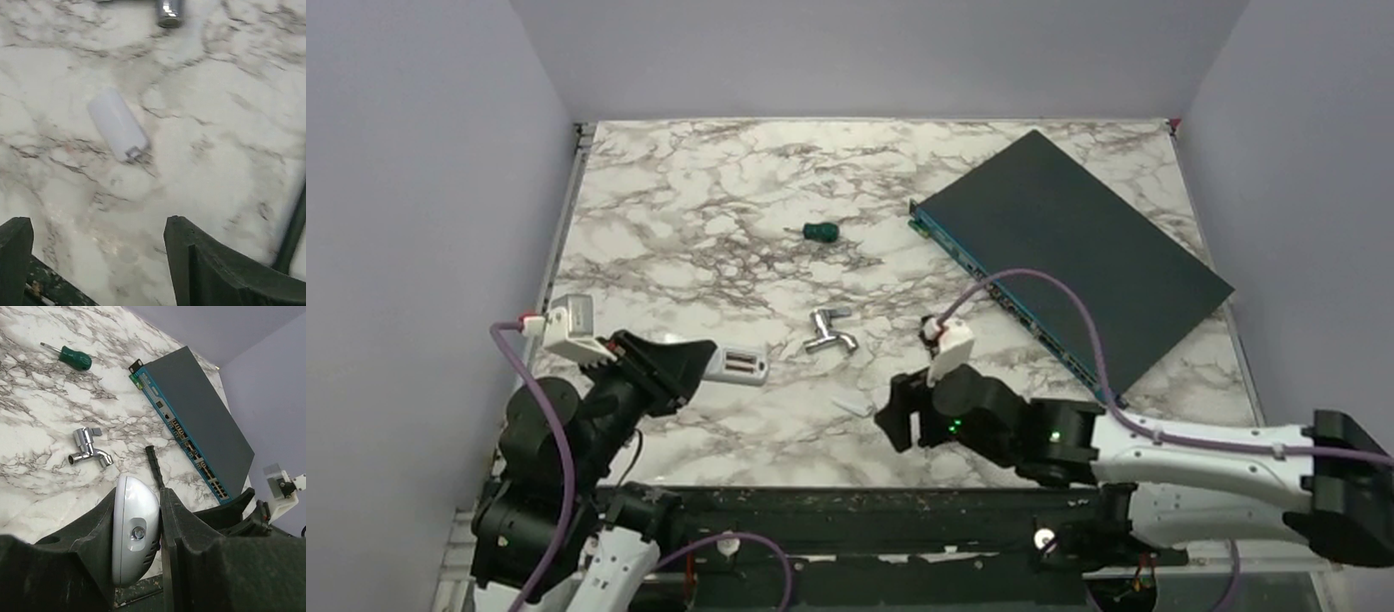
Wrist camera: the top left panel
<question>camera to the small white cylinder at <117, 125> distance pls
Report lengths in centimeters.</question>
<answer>26.2 cm</answer>
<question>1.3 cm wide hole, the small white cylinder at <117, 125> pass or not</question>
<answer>Nope</answer>
